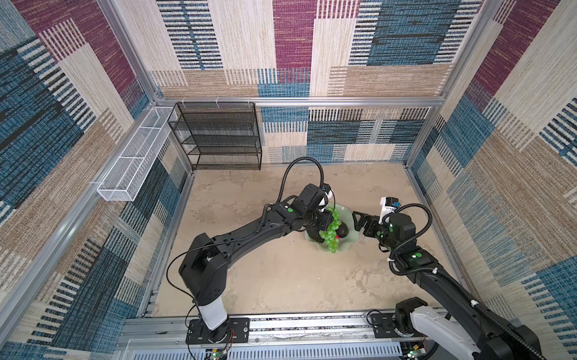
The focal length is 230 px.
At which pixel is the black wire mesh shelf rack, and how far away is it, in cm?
(214, 136), 112.3 cm
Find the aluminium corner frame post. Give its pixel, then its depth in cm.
(424, 139), 112.4 cm
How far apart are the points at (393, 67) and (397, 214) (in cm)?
59.5
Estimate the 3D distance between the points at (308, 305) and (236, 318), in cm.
25.0
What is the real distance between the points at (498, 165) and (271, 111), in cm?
85.2
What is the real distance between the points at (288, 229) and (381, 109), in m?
0.755
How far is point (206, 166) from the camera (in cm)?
125.7
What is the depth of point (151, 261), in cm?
92.0
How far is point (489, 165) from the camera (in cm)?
76.2
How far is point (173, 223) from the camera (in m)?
1.073
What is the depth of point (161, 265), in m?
0.942
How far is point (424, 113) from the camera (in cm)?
104.5
